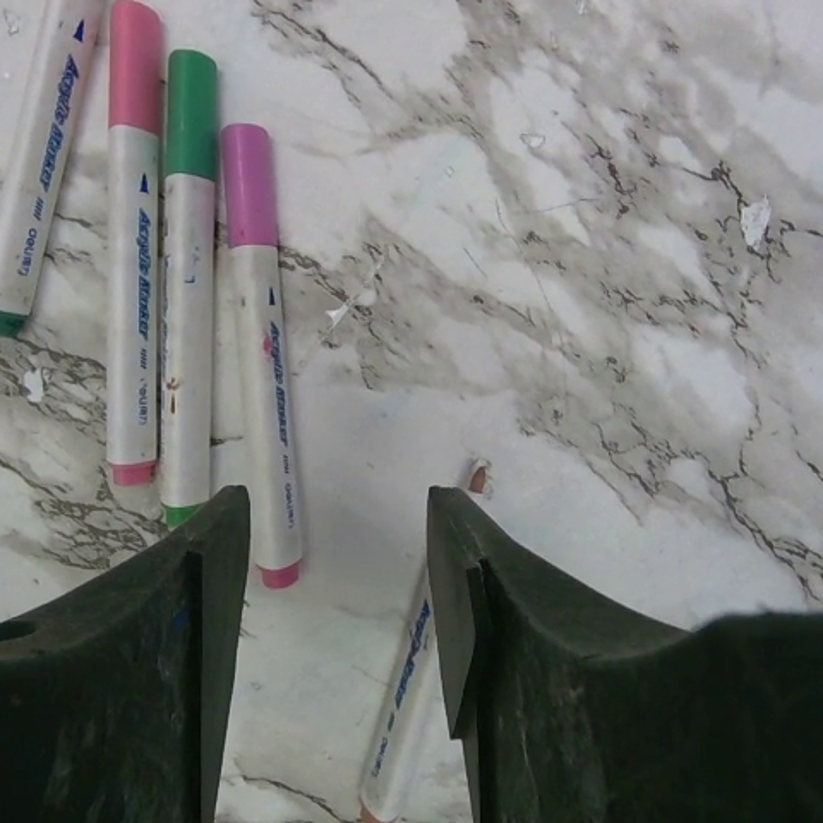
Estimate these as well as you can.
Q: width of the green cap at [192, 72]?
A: 0.012 m
